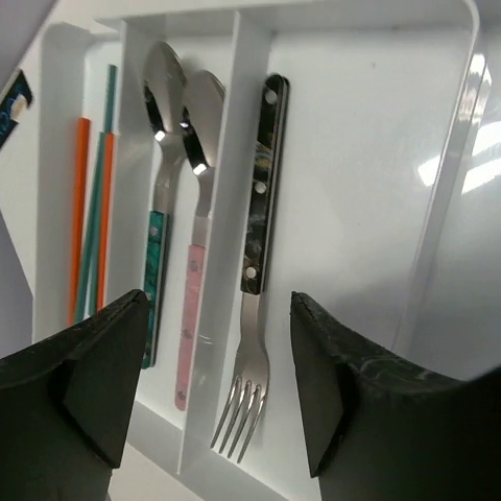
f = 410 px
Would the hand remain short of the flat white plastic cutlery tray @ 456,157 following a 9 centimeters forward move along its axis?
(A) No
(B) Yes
(A) No
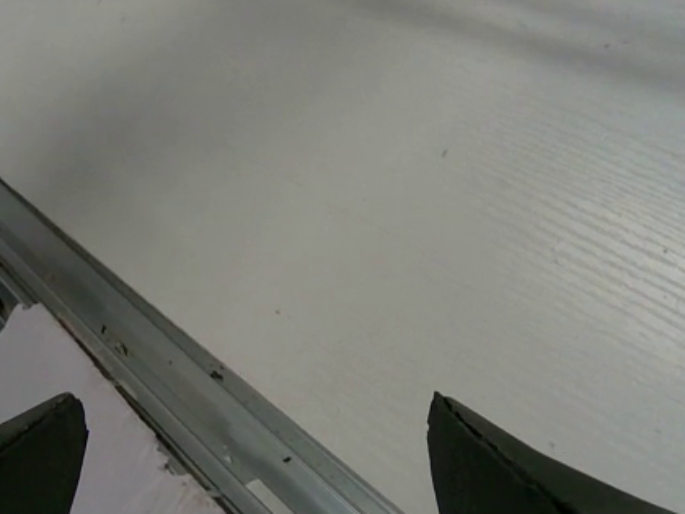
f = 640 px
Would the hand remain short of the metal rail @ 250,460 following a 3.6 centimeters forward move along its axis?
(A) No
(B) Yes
(B) Yes
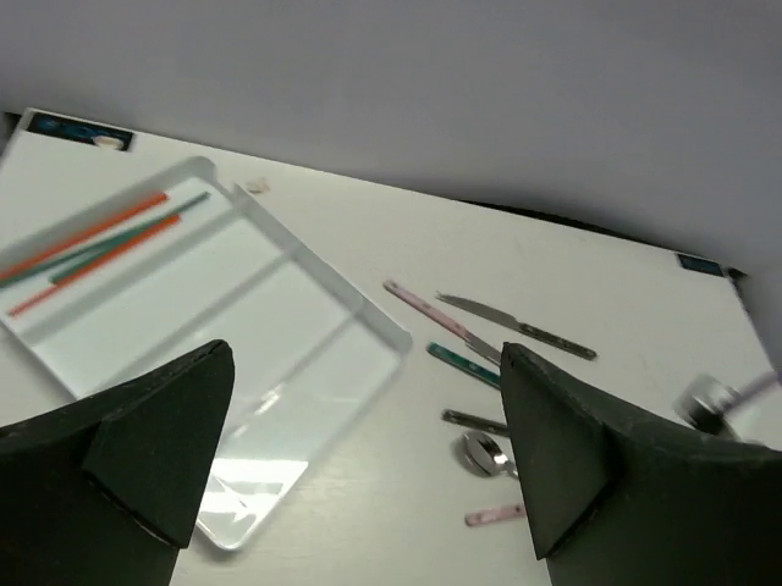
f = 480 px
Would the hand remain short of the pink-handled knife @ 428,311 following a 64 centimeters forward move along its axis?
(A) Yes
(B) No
(B) No
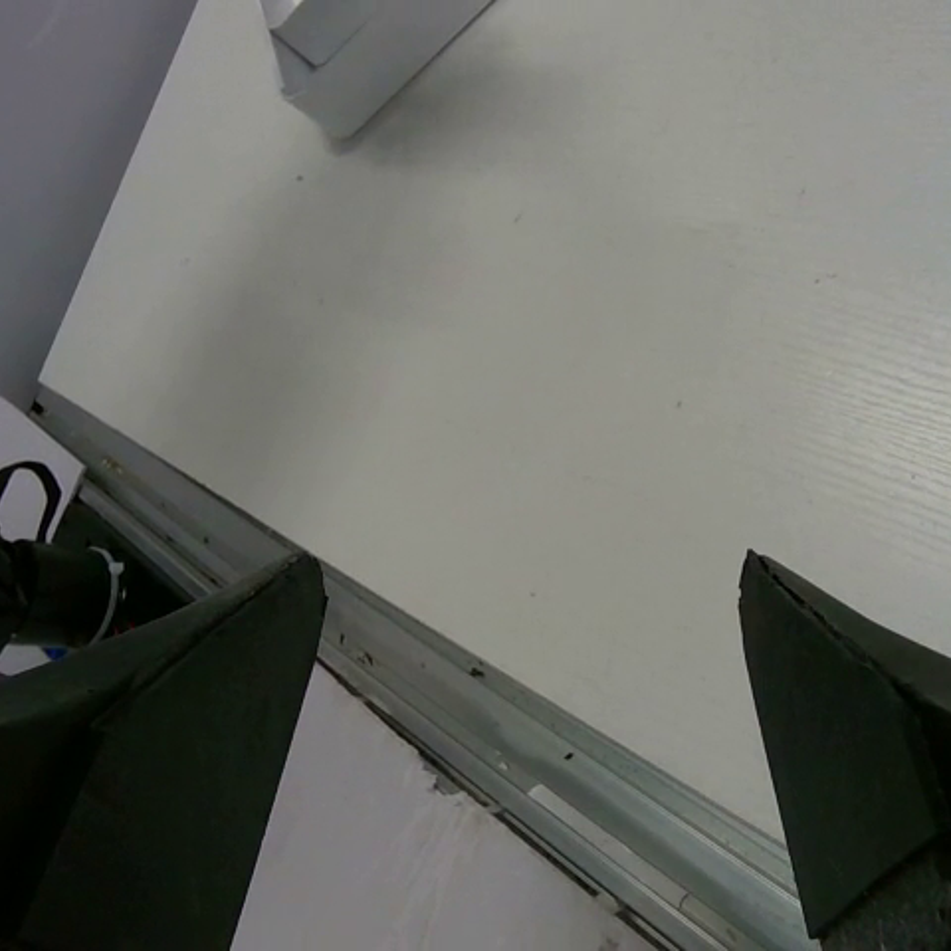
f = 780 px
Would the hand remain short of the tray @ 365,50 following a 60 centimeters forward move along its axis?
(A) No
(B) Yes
(A) No
